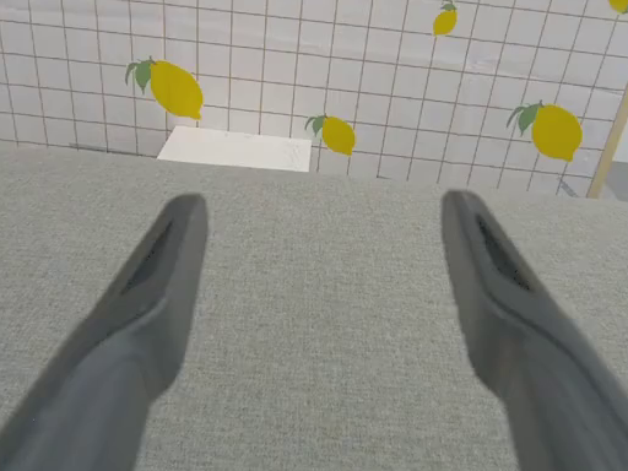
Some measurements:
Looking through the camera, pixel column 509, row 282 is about 9 centimeters away.
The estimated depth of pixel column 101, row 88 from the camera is 91 centimeters.
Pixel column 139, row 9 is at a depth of 83 centimeters.
